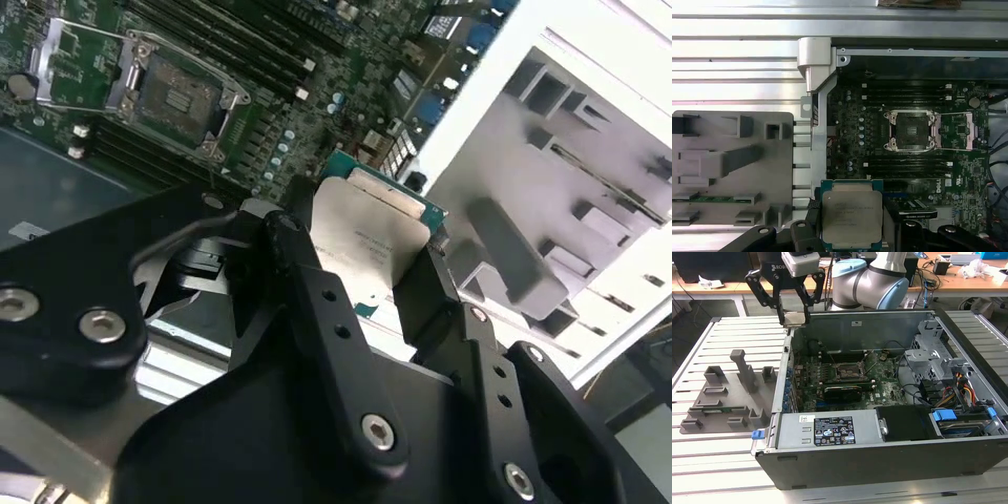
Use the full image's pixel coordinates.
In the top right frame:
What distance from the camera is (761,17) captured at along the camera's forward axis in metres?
0.385

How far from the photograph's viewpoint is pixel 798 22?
0.386 metres

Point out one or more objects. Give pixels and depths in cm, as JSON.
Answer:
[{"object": "cpu", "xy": [851, 212], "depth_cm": 14.7}, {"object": "open socket", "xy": [912, 130], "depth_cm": 37.2}]

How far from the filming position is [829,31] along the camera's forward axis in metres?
0.387

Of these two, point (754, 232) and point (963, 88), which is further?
point (963, 88)

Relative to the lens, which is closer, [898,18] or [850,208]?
[850,208]

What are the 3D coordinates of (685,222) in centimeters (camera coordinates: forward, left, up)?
(35.3, 26.4, -16.1)

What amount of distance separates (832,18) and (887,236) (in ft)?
1.240

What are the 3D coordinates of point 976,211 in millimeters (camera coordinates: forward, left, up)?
(380, -254, -152)

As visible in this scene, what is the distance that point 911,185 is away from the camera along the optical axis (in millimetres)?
376

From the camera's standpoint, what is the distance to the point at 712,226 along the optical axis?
1.256ft

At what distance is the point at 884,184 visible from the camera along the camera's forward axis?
0.369 metres

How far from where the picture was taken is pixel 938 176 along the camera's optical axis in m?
0.371

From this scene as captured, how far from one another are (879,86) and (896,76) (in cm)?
3.4

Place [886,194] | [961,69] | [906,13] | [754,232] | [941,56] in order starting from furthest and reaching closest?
[906,13], [886,194], [961,69], [941,56], [754,232]

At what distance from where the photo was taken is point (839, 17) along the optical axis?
1.272 feet

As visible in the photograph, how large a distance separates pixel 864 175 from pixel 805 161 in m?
0.110

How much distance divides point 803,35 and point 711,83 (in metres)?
0.194
